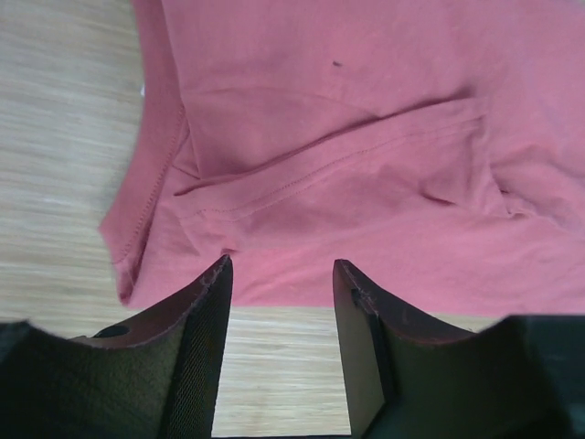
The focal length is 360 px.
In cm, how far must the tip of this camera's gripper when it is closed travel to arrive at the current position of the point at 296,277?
11.6

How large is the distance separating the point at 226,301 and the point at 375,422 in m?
0.07

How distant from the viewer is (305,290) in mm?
269

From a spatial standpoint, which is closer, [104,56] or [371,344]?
[371,344]

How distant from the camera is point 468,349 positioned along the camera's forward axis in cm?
4.3

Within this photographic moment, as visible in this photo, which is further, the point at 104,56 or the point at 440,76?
the point at 440,76

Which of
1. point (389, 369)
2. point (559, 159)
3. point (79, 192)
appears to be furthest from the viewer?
point (559, 159)

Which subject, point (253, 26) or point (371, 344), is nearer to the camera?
point (371, 344)

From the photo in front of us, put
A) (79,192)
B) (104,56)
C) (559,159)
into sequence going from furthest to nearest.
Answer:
(559,159)
(79,192)
(104,56)

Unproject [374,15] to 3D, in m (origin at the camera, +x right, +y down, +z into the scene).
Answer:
(0.045, -0.114, 0.196)

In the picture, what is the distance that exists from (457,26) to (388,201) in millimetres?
112

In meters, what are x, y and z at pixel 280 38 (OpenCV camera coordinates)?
(-0.007, -0.098, 0.192)

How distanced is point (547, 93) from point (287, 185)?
183mm

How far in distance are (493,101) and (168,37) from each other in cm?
19.9

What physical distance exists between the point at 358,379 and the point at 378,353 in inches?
1.01

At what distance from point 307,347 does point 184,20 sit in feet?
0.81

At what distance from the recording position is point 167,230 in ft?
0.72

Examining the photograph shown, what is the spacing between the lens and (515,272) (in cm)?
30.2

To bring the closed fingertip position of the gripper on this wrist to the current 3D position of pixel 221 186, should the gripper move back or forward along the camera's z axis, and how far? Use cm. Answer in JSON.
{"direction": "forward", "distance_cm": 6.4}

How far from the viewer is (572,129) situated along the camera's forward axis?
251mm

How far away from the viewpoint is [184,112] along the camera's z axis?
0.20 m

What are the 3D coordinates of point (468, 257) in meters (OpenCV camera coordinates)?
(0.140, 0.029, 0.285)

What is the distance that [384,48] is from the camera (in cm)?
20.4

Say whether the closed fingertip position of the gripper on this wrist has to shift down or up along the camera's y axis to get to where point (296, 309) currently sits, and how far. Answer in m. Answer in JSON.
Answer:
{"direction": "down", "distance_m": 0.050}

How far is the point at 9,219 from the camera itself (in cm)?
20.7

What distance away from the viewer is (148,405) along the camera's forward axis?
6.1 cm

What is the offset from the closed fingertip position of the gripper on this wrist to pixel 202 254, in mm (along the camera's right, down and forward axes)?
(-54, 3, 79)
